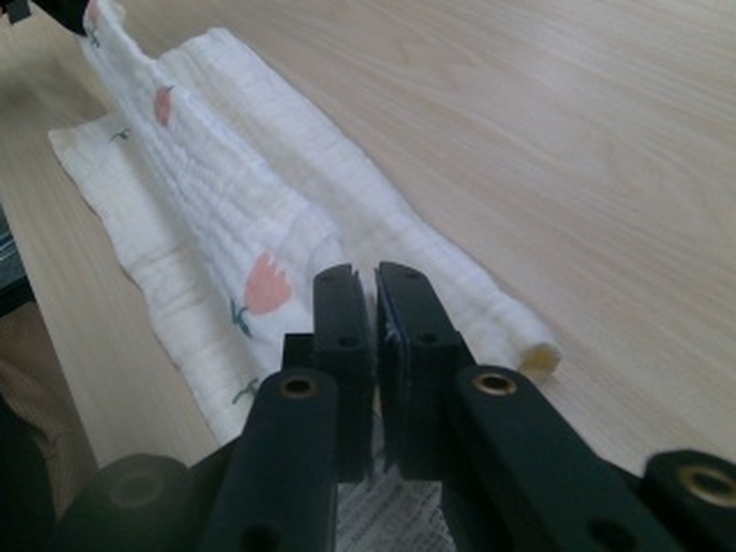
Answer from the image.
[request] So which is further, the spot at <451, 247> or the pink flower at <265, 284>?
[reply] The spot at <451, 247>
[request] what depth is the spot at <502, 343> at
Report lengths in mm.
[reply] 167 mm
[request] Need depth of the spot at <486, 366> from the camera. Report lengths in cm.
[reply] 8 cm
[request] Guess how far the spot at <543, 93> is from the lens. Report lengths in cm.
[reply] 26 cm
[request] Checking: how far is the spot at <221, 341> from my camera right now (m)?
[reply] 0.20 m
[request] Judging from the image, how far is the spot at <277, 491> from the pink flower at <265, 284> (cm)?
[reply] 11 cm
